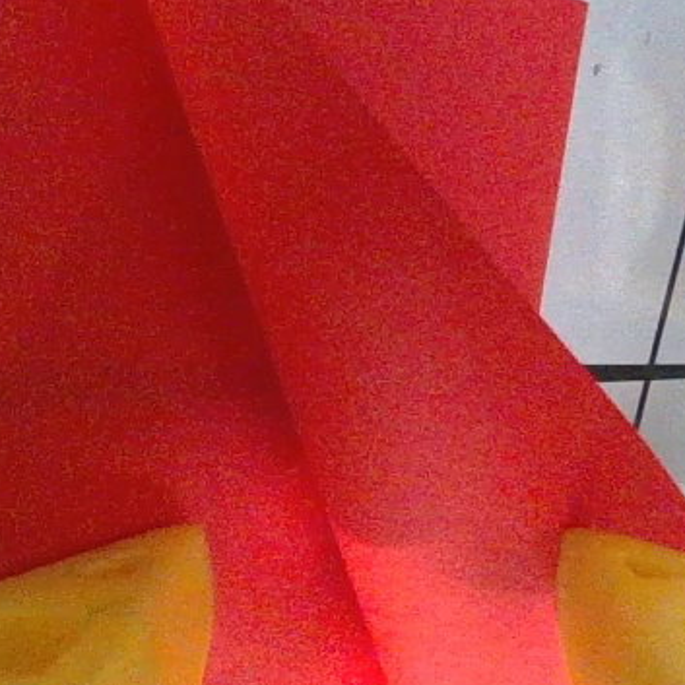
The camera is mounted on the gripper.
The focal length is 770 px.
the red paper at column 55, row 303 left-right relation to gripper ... left
